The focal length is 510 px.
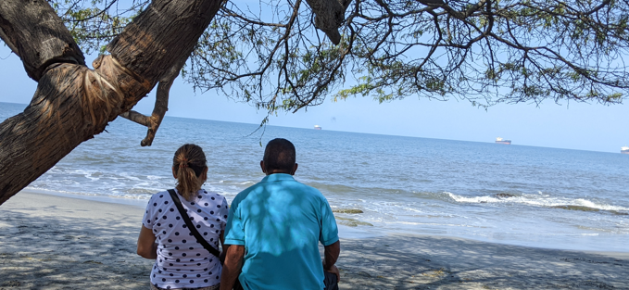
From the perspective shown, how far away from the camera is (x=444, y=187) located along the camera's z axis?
24044mm

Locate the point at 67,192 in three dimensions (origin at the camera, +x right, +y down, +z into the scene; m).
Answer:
(-6.36, 1.21, 13.08)

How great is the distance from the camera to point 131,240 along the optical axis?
697 centimetres

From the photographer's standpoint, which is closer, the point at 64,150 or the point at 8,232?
the point at 64,150

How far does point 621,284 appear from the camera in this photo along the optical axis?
612cm

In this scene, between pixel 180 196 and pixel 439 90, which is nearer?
pixel 180 196

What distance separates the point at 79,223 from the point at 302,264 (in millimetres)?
6464

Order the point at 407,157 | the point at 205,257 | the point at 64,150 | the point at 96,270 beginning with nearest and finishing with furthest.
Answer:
1. the point at 64,150
2. the point at 205,257
3. the point at 96,270
4. the point at 407,157

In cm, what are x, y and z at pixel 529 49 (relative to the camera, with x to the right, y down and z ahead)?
(254, -113, 606)

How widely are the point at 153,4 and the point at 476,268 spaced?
570 centimetres

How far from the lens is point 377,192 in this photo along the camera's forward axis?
19.8 meters

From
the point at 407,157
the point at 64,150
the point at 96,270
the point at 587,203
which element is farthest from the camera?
the point at 407,157

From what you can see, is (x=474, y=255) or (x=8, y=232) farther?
(x=474, y=255)

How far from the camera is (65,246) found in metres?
6.02

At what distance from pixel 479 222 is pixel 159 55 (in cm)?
1264

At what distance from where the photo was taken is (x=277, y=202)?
268 centimetres

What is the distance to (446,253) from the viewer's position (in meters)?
7.97

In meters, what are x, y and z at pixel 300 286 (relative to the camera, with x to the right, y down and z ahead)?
(-0.07, 0.74, 2.69)

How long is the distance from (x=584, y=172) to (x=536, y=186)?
22.2m

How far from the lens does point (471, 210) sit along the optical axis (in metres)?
16.5

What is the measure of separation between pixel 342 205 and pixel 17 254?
1064cm

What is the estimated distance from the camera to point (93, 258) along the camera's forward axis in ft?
18.1

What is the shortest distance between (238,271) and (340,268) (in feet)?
11.3
